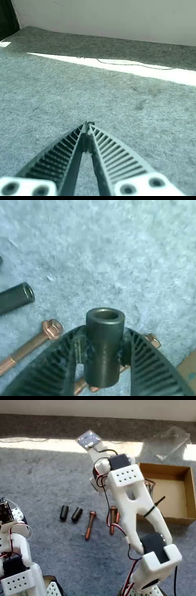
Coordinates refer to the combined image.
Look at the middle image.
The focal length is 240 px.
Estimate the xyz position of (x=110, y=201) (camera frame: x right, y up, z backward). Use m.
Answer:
(0.010, 0.079, -0.194)

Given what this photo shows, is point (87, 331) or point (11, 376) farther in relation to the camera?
point (11, 376)

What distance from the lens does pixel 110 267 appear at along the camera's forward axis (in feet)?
0.672

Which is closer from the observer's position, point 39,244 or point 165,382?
point 165,382

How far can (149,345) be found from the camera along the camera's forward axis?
107 mm

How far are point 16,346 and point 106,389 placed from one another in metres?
0.090

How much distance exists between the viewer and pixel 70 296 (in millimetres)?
210

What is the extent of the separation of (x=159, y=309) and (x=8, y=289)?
0.419ft

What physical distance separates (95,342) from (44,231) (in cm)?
12.4

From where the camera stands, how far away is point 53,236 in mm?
199

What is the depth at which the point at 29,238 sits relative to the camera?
199 mm

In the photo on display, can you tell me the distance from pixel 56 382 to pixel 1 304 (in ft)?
0.413

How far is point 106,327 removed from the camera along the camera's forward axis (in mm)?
105

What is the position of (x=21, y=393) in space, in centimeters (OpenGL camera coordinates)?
(-2.5, -3.1, -8.3)

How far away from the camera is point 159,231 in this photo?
0.653 ft

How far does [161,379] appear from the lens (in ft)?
0.291

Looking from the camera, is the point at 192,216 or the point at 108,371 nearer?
the point at 108,371

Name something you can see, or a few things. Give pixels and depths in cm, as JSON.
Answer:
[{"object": "black sleeve", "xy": [104, 352], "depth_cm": 10.9}, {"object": "carpet", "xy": [125, 224], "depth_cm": 19.8}]
